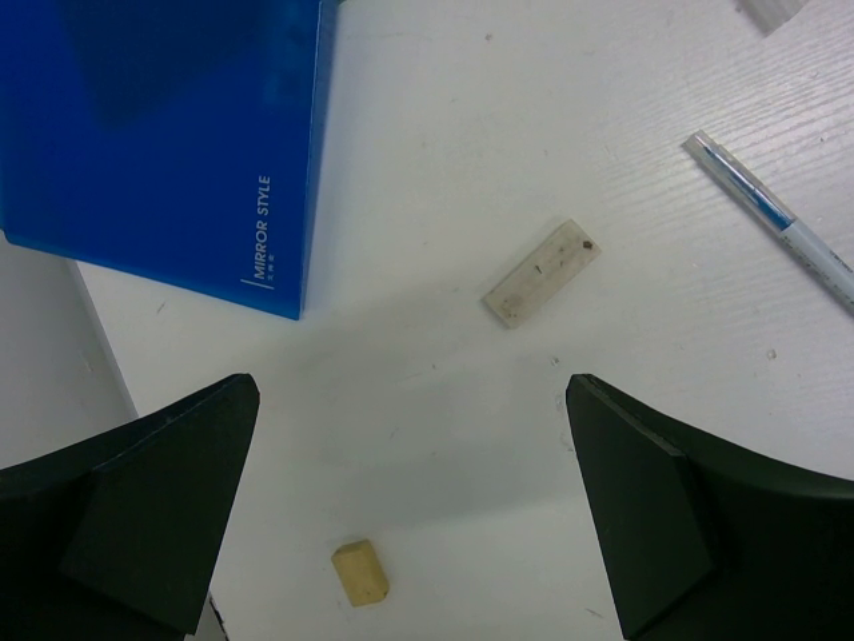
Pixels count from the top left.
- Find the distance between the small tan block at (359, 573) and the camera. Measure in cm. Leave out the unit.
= 29.1
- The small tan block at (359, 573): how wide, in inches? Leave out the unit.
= 1.0
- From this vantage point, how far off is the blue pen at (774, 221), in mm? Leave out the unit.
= 213
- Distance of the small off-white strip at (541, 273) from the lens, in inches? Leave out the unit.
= 9.3
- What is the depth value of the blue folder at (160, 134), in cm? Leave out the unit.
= 28.4
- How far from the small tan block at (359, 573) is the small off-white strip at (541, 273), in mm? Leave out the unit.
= 194
